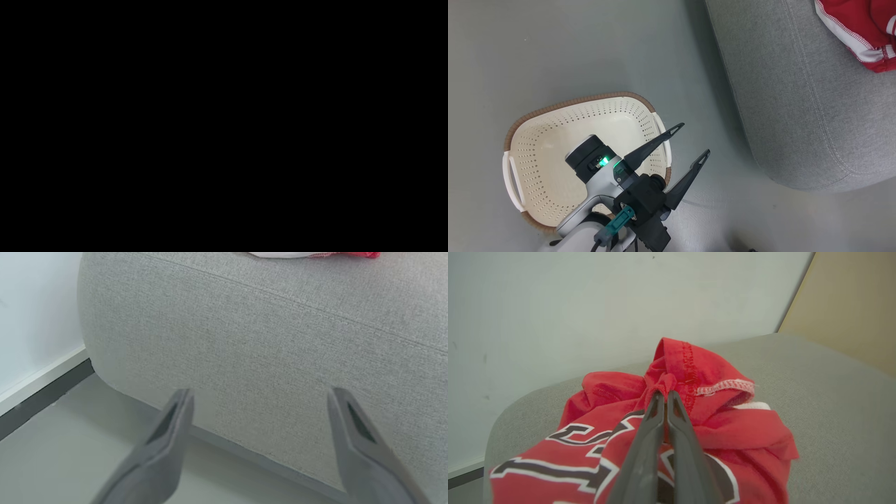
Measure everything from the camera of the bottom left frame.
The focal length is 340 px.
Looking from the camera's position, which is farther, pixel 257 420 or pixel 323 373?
pixel 257 420

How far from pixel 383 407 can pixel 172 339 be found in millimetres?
247

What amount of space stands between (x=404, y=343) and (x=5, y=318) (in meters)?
0.530

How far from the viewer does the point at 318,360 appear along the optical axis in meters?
0.334

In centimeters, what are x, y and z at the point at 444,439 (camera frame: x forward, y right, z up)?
(31.1, 22.1, -6.2)

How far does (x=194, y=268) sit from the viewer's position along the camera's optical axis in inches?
14.81

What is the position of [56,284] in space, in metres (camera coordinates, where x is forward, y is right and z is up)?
(0.564, -0.266, 0.149)

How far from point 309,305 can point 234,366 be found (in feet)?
0.350

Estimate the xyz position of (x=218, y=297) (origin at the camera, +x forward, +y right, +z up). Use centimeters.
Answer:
(36.5, -0.4, 8.7)

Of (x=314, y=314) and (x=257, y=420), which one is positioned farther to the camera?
(x=257, y=420)

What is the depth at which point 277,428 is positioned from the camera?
0.396m

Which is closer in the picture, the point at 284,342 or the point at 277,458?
the point at 284,342

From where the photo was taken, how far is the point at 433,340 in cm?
30.0

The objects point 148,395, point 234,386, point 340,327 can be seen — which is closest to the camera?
point 340,327

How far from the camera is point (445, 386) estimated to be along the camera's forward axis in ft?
0.974

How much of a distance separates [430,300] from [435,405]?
10.6 centimetres

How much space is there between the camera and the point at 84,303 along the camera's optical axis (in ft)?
1.493

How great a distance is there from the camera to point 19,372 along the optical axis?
55.9cm

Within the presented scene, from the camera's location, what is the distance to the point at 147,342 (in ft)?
1.395

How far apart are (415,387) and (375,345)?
0.056 m

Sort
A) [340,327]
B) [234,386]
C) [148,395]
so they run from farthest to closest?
[148,395], [234,386], [340,327]

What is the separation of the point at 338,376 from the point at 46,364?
496 millimetres

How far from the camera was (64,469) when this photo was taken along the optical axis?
0.535 m
